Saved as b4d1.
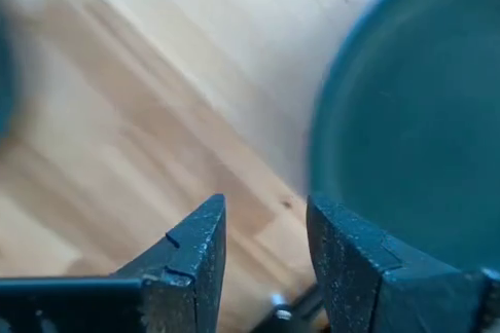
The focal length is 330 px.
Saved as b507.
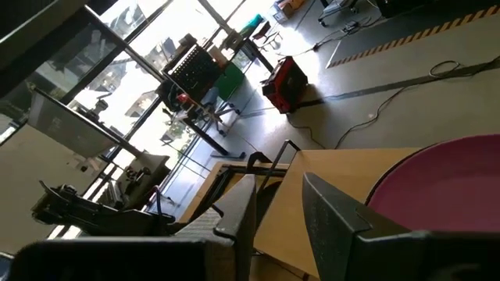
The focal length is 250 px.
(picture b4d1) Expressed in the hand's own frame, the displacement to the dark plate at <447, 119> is 10.8cm right, 0.6cm up and 8.6cm forward.
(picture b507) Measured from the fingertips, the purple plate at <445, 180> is 25.6cm away.
